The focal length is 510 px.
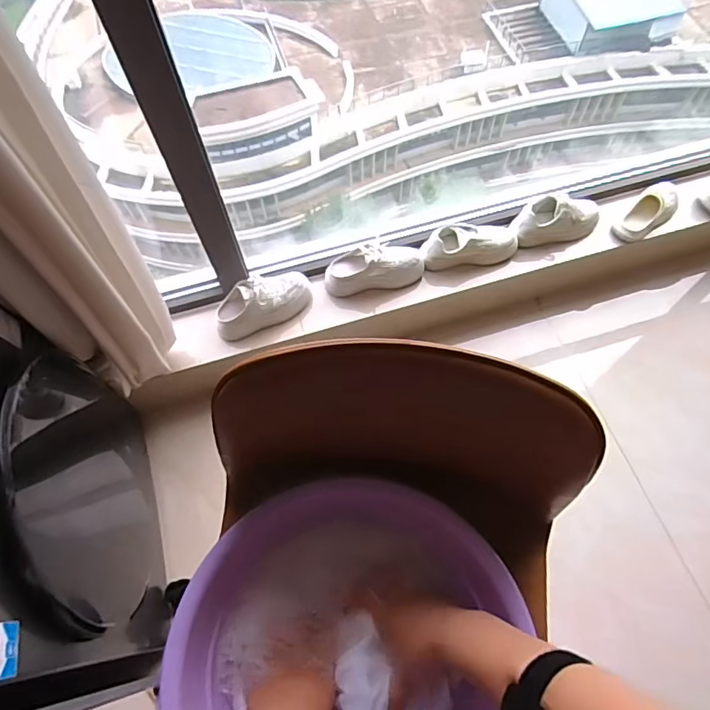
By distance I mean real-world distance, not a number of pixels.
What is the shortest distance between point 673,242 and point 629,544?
3.001ft

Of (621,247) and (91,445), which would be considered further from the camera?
(621,247)

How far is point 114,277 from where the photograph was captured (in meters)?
0.91

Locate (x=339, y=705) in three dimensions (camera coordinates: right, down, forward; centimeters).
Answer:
(-1.4, 32.6, 47.5)

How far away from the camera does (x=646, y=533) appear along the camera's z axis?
1.23m

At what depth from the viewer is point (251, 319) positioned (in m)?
1.33

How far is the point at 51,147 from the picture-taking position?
2.165ft

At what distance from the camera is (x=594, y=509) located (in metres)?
1.24

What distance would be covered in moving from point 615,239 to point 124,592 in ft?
5.18

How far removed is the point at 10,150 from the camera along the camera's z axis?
2.104 ft

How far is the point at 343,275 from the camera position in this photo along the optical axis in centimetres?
138.1

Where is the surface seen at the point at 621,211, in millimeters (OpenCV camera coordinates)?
(770, -413, 1477)

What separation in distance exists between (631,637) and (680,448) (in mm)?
513

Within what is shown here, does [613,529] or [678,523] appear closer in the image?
[613,529]

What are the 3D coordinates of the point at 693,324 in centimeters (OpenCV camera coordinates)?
(124.1, -11.3, 187.6)

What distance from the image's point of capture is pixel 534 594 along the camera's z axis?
56.9cm

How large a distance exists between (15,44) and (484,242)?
3.584 feet

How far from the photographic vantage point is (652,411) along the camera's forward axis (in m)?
1.42

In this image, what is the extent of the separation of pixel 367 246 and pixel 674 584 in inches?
43.50

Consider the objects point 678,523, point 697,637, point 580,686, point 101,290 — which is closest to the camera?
point 580,686

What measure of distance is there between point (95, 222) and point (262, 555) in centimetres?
56.6

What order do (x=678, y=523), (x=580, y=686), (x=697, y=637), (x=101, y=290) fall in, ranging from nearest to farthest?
(x=580, y=686) → (x=101, y=290) → (x=697, y=637) → (x=678, y=523)
